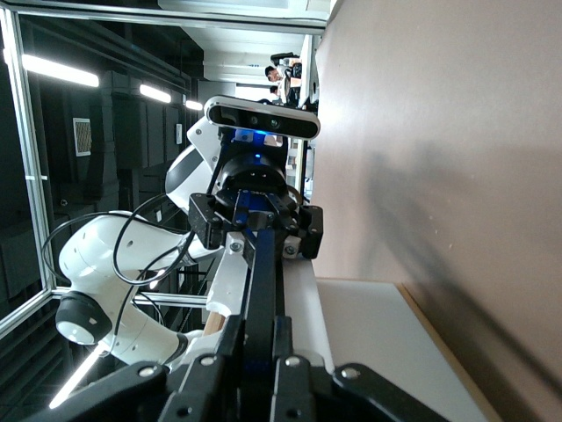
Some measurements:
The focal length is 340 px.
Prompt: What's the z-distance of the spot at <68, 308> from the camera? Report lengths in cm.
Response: Estimated at 58.7 centimetres.

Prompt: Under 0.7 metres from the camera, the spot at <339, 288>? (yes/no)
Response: Yes.

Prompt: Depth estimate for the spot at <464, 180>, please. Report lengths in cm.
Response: 26.7 centimetres.

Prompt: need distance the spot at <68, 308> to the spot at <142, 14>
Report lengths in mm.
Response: Best guess: 1050 millimetres.

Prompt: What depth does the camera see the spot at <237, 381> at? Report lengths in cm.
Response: Around 12.5 centimetres.

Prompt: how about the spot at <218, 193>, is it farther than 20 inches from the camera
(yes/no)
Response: No.

